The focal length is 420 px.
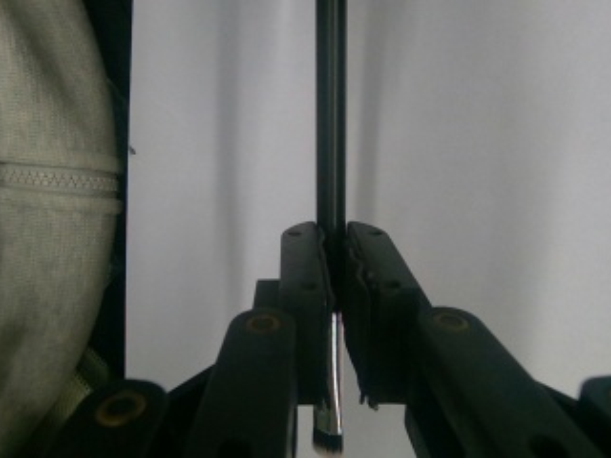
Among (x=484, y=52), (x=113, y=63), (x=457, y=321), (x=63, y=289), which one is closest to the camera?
(x=457, y=321)

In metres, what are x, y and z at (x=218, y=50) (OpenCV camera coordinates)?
(-0.034, -0.070, 0.162)

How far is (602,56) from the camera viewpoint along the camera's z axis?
168 mm

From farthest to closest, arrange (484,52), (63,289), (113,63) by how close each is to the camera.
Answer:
(113,63)
(63,289)
(484,52)

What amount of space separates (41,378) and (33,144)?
0.382ft

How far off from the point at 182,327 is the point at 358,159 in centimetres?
10.2

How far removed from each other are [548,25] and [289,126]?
4.34 inches

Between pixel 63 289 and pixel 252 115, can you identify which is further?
pixel 63 289

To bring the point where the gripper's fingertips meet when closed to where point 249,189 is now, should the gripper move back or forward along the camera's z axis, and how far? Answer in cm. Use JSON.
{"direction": "forward", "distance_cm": 5.7}

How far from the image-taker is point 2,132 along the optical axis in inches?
6.88

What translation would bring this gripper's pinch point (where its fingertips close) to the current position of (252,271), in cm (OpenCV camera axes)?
(-2.8, 1.1, 6.1)

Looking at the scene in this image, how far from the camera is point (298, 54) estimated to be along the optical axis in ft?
0.54

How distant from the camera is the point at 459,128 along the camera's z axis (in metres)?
0.17

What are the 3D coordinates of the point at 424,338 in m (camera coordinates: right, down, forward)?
(0.019, 0.017, 0.066)

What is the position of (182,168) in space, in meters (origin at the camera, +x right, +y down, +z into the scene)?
(-0.050, -0.024, 0.168)

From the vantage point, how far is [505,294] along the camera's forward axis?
179 millimetres

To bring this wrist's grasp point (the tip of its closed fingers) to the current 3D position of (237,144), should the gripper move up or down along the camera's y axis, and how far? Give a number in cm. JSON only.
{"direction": "up", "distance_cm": 4.1}

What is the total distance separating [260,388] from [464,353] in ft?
0.10

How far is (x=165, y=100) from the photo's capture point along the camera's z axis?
0.16 m

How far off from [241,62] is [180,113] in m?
0.03

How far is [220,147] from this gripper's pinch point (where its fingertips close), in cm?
7.9

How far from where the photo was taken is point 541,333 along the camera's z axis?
0.18m

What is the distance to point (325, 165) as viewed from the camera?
8.7cm

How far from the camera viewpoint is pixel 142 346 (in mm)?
176

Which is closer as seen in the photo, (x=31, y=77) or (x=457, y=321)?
(x=457, y=321)

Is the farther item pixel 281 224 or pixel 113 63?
pixel 113 63

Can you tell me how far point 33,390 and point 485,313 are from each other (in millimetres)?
221
